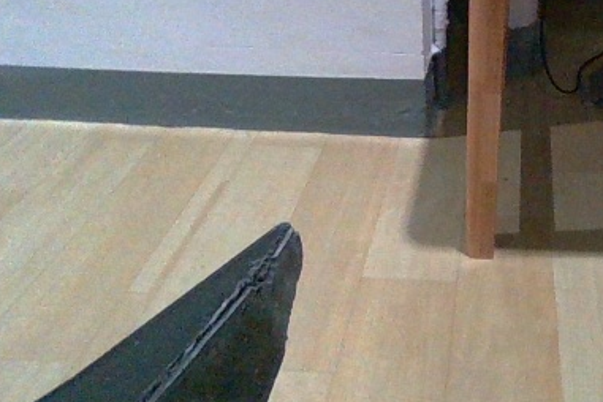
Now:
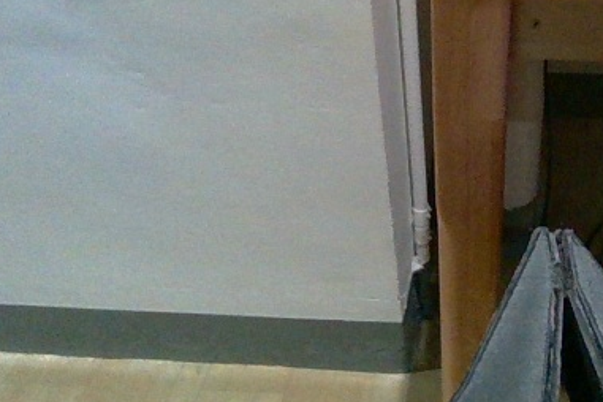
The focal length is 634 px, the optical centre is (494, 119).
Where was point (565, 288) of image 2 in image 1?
on the gripper
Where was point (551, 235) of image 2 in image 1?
on the gripper
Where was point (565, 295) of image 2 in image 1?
on the gripper
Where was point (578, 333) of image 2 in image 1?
on the gripper
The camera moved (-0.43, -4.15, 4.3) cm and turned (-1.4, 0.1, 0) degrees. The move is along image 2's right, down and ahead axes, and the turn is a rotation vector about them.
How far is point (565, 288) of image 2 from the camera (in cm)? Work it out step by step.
In image 1: it moves with the camera, so can't triangulate
Depth: about 8.3 cm
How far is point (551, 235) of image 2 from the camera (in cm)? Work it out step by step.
In image 1: it moves with the camera, so can't triangulate
Depth: about 9.6 cm
